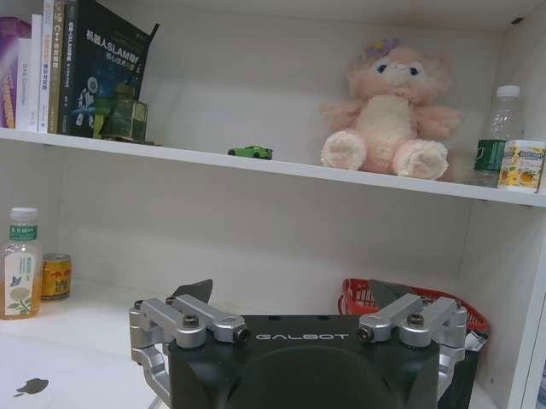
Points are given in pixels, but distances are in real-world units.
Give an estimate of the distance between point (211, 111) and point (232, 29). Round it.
about 0.19 metres
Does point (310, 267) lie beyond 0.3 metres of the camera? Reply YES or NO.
YES
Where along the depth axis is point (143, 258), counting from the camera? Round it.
about 0.82 metres
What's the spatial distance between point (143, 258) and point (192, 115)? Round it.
about 0.36 metres
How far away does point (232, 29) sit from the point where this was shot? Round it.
about 0.74 metres
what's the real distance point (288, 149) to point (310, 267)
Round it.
about 0.27 metres
